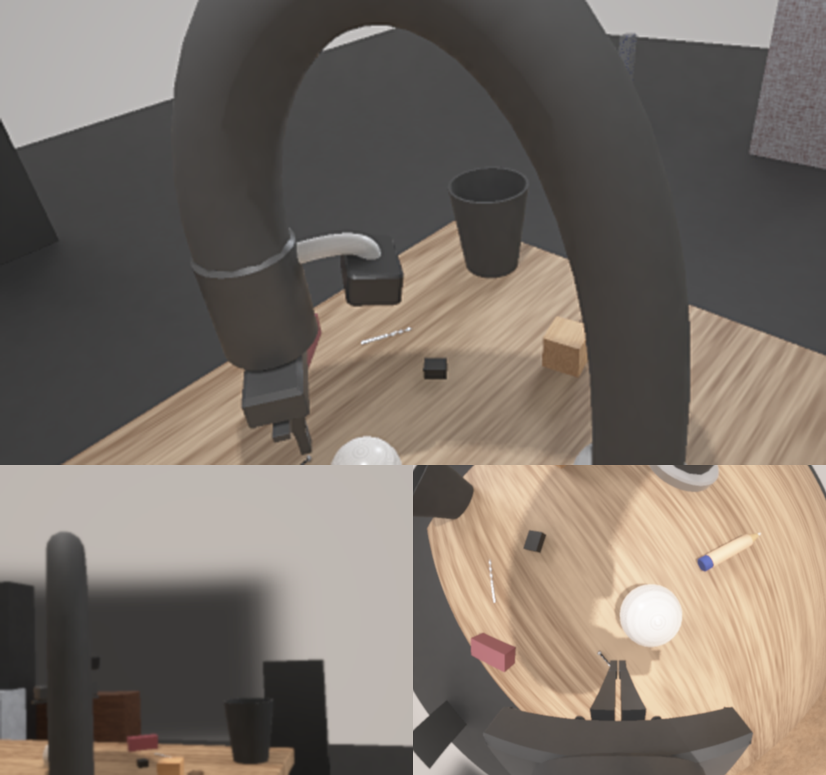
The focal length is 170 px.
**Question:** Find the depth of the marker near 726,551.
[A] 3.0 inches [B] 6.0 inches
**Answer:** [B]

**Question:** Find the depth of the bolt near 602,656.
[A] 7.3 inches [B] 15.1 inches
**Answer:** [A]

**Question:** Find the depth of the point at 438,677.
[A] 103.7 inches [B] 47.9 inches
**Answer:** [B]

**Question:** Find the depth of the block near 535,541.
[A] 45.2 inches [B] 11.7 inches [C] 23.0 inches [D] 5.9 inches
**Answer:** [D]

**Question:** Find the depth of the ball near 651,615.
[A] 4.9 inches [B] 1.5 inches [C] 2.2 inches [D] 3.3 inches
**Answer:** [A]

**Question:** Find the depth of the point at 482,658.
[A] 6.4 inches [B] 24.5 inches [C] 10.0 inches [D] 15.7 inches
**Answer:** [A]

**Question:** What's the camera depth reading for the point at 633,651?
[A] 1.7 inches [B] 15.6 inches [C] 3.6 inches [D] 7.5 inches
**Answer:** [D]

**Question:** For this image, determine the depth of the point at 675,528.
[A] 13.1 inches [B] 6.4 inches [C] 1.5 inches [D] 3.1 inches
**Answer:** [B]

